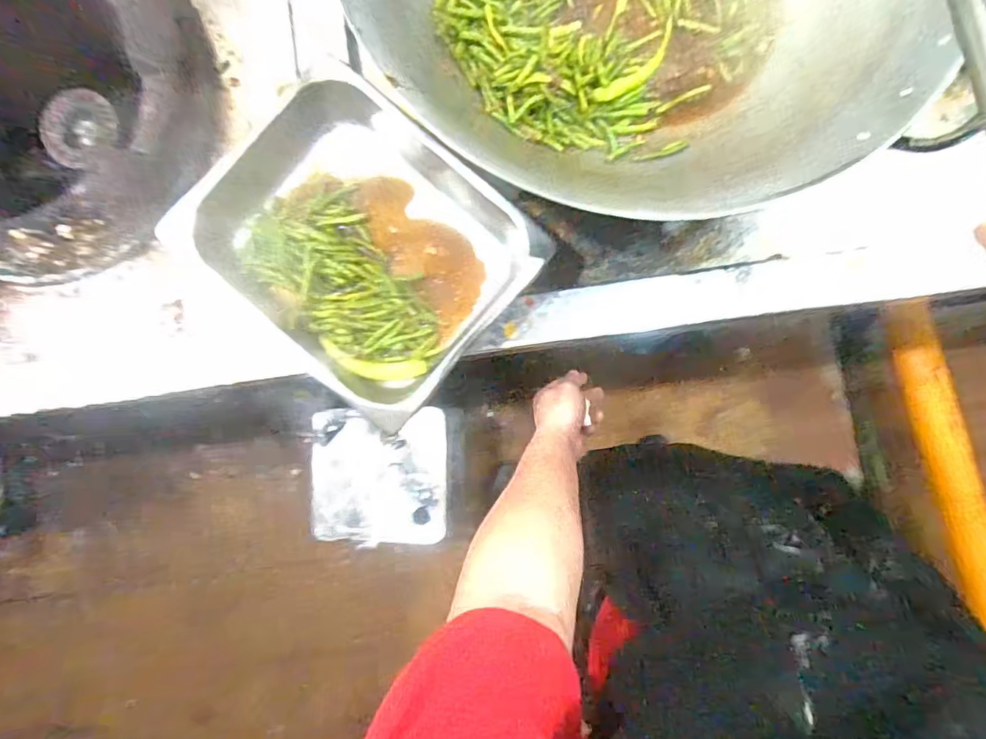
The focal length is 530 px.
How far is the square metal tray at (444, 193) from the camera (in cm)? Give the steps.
Endpoints: (221, 157), (457, 363)
True span ≈ 33.8 cm
Span in pixels = √((457 − 221)² + (363 − 157)²) = 313 px
Distance = focal length × true span ÷ span in pixels = 530 × 33.8 ÷ 313 = 57.2 cm
